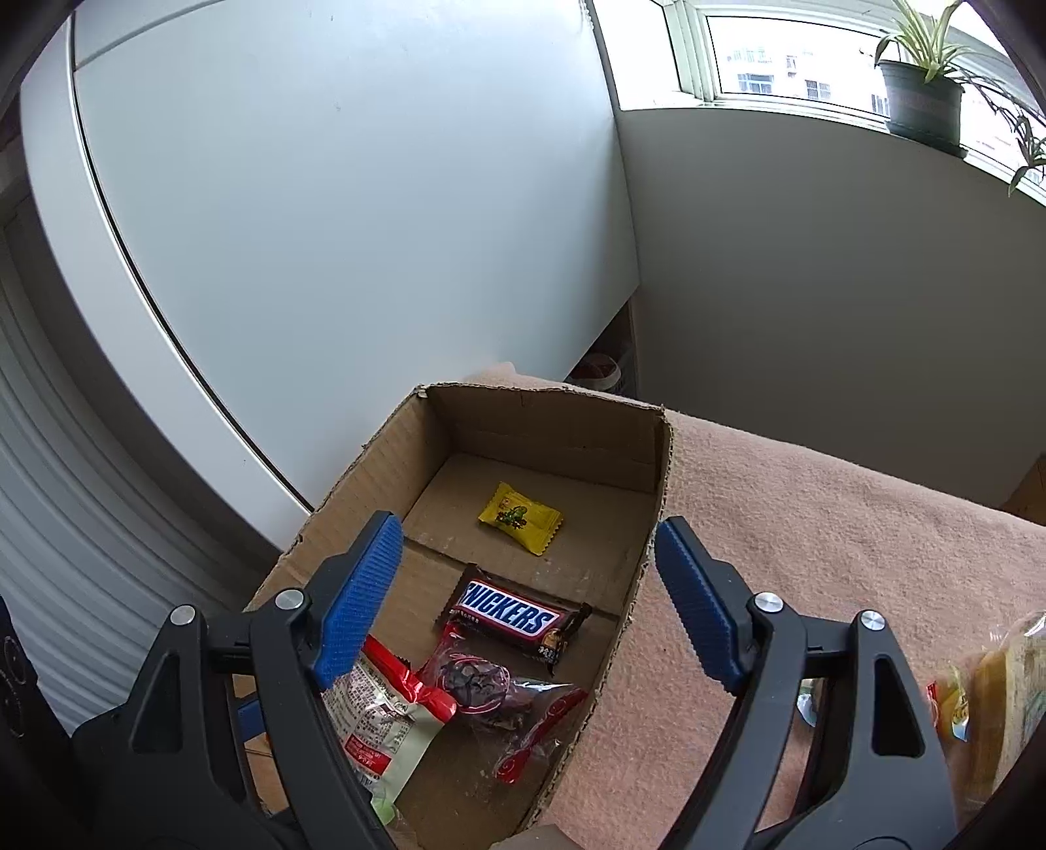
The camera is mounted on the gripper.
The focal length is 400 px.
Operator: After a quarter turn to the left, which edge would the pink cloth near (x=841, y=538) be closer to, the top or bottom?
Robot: top
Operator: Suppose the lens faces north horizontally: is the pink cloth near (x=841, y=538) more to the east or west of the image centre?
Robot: east
